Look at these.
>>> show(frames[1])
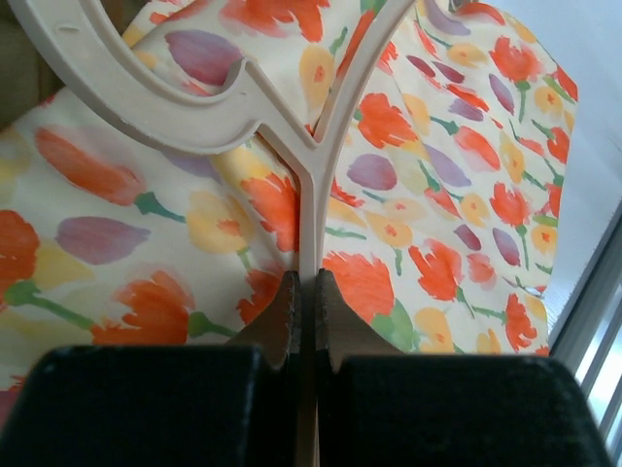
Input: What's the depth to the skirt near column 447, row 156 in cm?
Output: about 21.2 centimetres
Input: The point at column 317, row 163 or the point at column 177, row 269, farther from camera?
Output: the point at column 317, row 163
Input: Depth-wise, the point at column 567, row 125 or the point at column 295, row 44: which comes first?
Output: the point at column 295, row 44
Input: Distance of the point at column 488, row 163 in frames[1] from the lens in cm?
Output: about 22.4 centimetres
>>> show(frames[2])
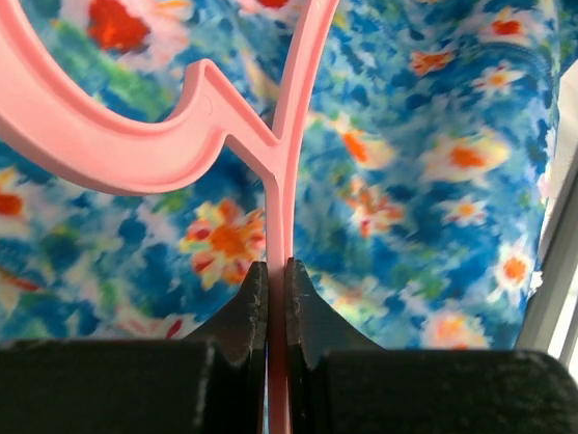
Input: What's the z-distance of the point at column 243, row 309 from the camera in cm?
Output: about 9.7 centimetres
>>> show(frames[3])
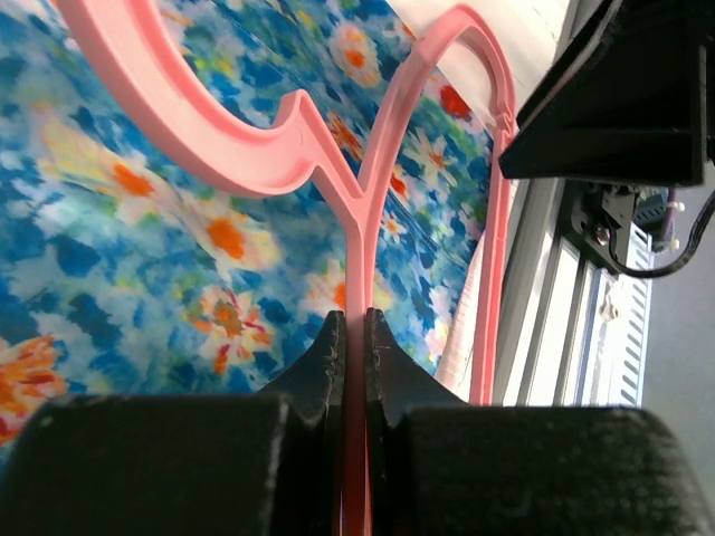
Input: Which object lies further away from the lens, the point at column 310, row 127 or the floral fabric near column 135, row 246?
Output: the floral fabric near column 135, row 246
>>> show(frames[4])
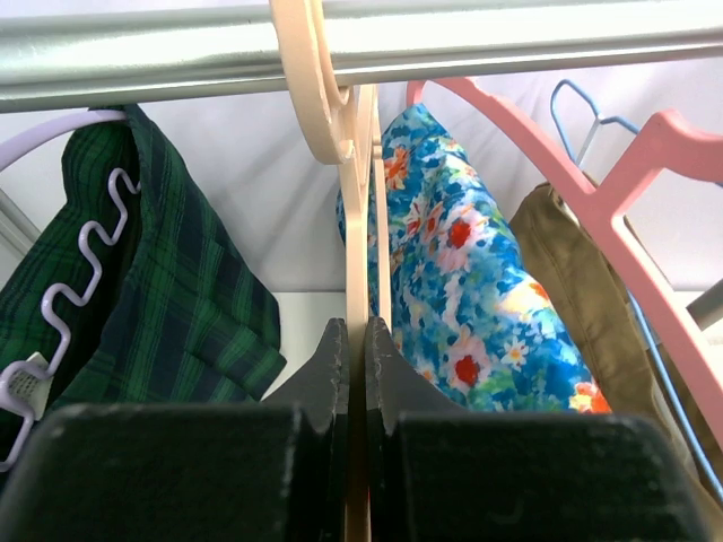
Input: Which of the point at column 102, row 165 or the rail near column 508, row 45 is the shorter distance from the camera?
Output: the rail near column 508, row 45
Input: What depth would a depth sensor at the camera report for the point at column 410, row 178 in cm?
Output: about 36.9 centimetres
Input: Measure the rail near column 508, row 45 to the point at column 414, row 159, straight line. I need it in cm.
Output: about 25.8 centimetres
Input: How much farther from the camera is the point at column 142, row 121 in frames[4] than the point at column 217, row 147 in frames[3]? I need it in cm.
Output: 22.3 centimetres
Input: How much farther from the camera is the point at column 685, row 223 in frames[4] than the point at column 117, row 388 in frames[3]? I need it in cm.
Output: 45.2 centimetres
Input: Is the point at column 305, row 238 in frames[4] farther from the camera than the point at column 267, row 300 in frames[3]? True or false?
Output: true
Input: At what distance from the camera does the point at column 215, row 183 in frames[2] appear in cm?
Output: about 16.1 centimetres
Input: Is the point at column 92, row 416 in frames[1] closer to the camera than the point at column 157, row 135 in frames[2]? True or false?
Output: true
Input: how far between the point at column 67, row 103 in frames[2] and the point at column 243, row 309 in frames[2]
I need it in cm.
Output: about 5.8 centimetres
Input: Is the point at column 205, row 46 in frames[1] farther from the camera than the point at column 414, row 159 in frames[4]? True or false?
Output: false
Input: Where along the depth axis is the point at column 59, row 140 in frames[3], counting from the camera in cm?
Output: about 14.3 centimetres
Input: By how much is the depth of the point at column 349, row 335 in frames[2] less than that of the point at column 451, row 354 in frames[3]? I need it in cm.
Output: 14.2 centimetres
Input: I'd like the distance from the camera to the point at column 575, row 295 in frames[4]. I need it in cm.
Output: about 40.4 centimetres
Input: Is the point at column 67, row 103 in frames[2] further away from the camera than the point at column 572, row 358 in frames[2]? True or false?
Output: false
